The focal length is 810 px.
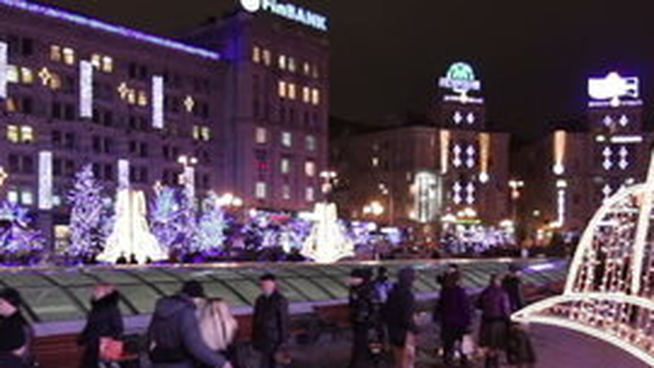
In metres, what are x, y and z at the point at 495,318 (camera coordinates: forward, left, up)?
(13.58, -2.87, -2.31)

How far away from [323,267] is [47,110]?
5481 cm

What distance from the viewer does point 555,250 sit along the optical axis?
185 ft

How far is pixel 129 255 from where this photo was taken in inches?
1420

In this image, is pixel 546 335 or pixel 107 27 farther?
pixel 107 27

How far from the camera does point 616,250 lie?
28.7 feet

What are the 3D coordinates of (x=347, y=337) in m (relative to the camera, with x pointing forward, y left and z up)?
(18.86, -0.49, -3.67)

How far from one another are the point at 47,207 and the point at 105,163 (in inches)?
324

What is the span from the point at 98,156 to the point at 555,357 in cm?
6736

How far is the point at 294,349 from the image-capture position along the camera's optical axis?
651 inches

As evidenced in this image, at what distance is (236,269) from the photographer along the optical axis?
2370 centimetres

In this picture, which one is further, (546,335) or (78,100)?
(78,100)

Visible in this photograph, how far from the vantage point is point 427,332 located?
19.3 m

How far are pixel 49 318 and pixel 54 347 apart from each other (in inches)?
131

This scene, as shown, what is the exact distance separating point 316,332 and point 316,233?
31.2 m

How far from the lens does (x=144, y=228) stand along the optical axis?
37.4m

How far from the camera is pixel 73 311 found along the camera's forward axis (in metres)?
17.4

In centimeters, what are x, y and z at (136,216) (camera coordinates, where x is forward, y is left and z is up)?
(3751, 884, -159)

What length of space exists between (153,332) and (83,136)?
7252 centimetres

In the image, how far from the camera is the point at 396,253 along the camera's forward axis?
66604 millimetres
